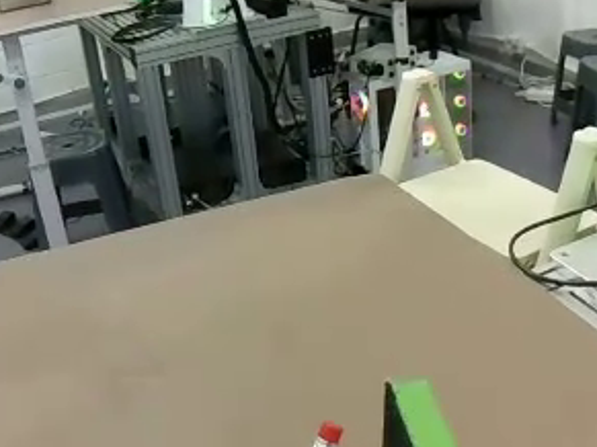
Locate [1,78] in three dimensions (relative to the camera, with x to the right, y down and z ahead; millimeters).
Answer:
(-792, -392, 1861)

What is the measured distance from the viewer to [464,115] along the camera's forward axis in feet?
9.573

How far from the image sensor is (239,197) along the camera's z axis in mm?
2420

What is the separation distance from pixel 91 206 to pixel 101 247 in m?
1.903

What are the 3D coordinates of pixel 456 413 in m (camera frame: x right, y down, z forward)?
(0.100, 0.116, 0.444)

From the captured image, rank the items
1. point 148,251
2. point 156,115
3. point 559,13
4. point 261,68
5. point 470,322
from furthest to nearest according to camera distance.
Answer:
point 559,13 > point 261,68 > point 156,115 > point 148,251 > point 470,322

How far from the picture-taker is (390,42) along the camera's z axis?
265.1cm

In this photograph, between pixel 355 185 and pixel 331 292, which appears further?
pixel 355 185

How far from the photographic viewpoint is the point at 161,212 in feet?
7.690

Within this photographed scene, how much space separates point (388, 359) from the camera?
496 millimetres

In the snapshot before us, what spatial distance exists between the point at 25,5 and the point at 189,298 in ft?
6.327

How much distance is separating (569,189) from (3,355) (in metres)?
0.717

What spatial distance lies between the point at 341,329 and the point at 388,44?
226.1cm

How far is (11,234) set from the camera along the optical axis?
106.29 inches

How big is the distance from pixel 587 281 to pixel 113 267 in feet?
1.610

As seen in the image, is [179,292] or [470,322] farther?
[179,292]

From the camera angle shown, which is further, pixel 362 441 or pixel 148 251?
pixel 148 251

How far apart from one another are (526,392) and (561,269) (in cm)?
39.6

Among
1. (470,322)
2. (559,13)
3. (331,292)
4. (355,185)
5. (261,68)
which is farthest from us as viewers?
(559,13)

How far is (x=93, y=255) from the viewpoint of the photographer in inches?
25.79

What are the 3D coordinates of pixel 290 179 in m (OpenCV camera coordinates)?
(-0.025, -0.149, 2.524)

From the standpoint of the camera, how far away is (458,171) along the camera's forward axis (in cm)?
125.9

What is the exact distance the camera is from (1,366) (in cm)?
50.8
